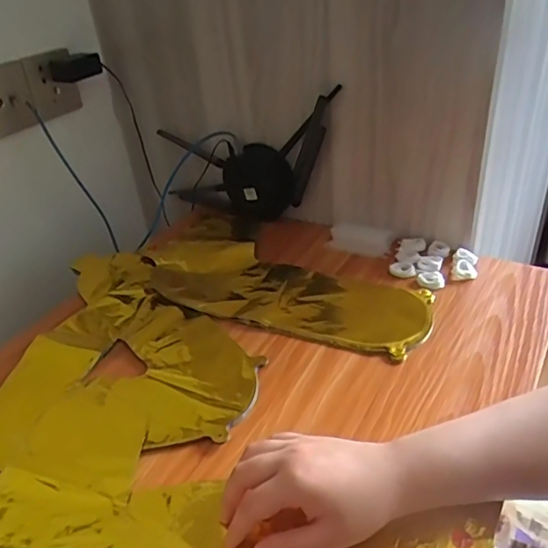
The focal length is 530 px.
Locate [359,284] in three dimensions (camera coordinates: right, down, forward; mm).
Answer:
(106, 14, 668)

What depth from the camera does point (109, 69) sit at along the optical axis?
0.843 meters

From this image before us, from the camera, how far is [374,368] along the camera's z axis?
547 mm

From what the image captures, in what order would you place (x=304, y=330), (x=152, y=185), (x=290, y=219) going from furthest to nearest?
1. (x=152, y=185)
2. (x=290, y=219)
3. (x=304, y=330)

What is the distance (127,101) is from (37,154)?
0.180m

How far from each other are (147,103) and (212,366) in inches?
19.17

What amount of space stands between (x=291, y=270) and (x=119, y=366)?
0.852 feet

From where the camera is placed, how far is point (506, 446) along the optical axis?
0.394 m

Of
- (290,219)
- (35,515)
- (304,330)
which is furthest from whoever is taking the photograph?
(290,219)

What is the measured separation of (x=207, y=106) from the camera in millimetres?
799

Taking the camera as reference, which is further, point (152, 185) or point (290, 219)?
point (152, 185)

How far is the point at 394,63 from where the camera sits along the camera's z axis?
632mm

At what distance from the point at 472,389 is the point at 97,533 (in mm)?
366

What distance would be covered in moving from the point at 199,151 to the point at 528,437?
618 millimetres

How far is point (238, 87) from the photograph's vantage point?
75.9cm

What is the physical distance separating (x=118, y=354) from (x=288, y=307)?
0.207 meters

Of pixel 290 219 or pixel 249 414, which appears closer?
pixel 249 414

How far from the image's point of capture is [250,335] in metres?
0.605

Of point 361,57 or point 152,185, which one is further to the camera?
point 152,185

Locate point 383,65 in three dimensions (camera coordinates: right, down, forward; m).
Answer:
(0.128, -0.244, 0.639)

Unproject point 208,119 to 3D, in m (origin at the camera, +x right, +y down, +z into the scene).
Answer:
(-0.101, -0.234, 0.808)

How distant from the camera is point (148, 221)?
39.33 inches

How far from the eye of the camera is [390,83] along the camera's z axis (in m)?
0.647
